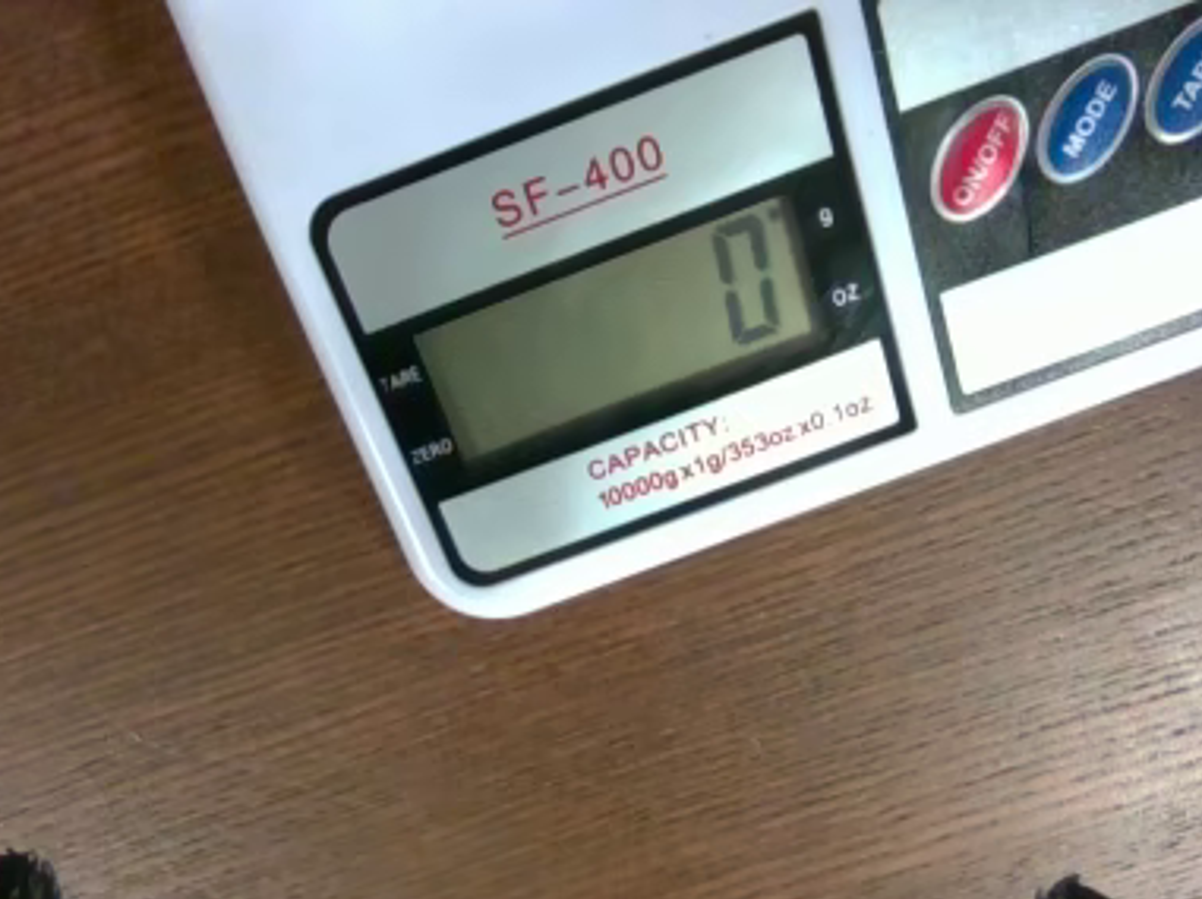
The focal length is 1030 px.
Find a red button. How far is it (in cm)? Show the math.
Pixel: (982, 152)
Endpoints: (943, 140), (1013, 175)
Apparent size = √((1013 − 943)² + (175 − 140)²) = 78 px
Actual size ≈ 1.1 cm
Distance = focal length × actual size ÷ apparent size = 1030 × 1.1 ÷ 78 = 14.5 cm
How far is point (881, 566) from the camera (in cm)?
16.6
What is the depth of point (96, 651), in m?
0.166
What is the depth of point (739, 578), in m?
0.166
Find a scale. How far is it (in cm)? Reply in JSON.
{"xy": [724, 253], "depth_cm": 13.6}
